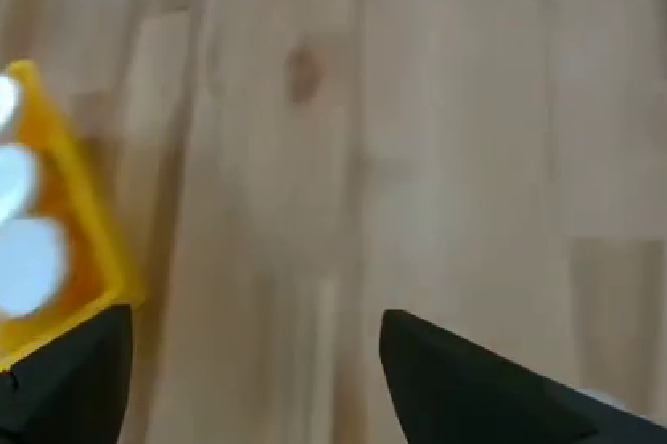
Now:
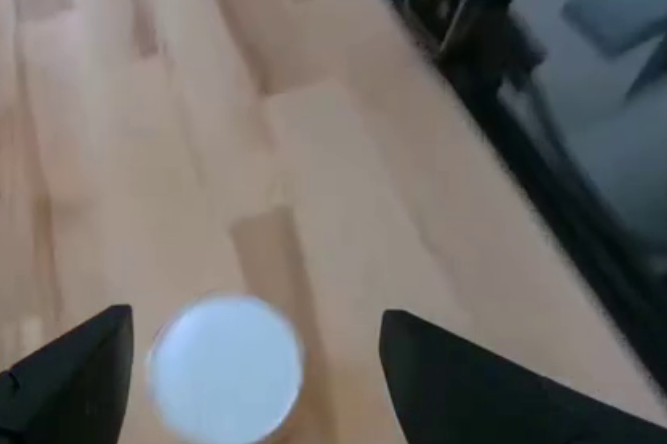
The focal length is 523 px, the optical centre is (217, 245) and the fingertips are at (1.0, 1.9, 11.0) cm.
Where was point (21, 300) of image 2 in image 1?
[321, 257]
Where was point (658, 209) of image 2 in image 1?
out of view
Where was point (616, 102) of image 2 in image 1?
out of view
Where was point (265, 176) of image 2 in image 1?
[645, 187]
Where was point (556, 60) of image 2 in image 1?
out of view
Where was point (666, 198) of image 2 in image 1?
out of view
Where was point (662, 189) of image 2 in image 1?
out of view
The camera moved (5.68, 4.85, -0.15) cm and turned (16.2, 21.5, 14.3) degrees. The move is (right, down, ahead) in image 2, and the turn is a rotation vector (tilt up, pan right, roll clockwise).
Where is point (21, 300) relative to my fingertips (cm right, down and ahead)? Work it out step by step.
In image 1: (321, 257)
Lens distortion: small
Without the rotation = (321, 257) rotated by (-16.2, -21.5, -14.3) degrees = (142, 407)
Parallax in x = 142 - 21 = 121 px
Pixels from centre = 142 - 217 = -75 px
Depth = (focal length * move right - pixels from centre * move ahead) / parallax = (523 * 5.68 - (-75) * (-0.15)) / 121 = (2970.64 - 11.25) / 121 = 2959.39 / 121 = 24.5 cm
Right of the camera = (x - centre x) * depth / focal length = (21 - 217) * 24.5 / 523 = -9.2 cm
Down from the camera = (y - centre y) * depth / focal length = (300 - 245) * 24.5 / 523 = 2.6 cm
Offset = (right, down, depth) - fingertips = (-9.2, 2.6, 24.5) - (1.0, 1.9, 11.0) = (-10.2, 0.7, 13.5) cm
If I closed now, would that point be between the fingertips? no
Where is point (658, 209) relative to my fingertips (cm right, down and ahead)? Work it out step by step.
In image 1: out of view, so can't triangulate
Estimated depth ~ 21.8 cm
Right of the camera ~ 18.7 cm
Down from the camera ~ -1.5 cm
Offset = (right, down, depth) - fingertips = (18.7, -1.5, 21.8) - (1.0, 1.9, 11.0) = (17.7, -3.4, 10.8) cm
If I closed now, would that point be between the fingertips? no
